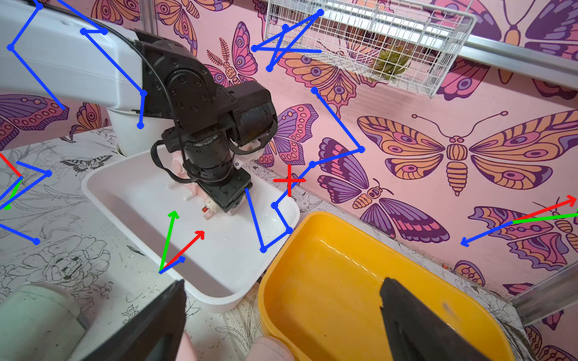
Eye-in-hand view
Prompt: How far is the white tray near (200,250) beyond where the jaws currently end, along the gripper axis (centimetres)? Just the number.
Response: 22.1

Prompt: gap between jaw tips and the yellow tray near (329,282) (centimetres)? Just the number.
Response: 33.5

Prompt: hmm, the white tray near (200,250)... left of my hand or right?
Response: left

